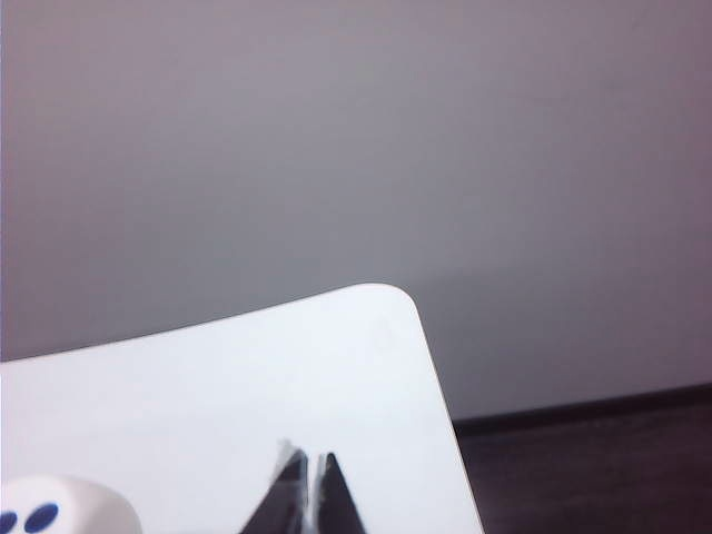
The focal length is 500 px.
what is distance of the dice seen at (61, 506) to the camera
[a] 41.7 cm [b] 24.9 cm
[b]

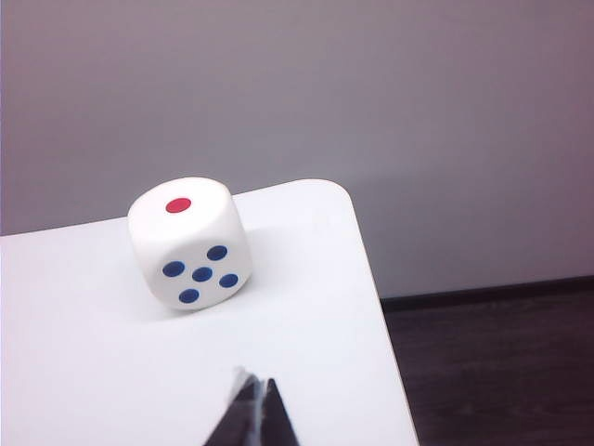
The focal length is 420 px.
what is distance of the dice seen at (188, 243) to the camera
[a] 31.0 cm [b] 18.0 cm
[a]

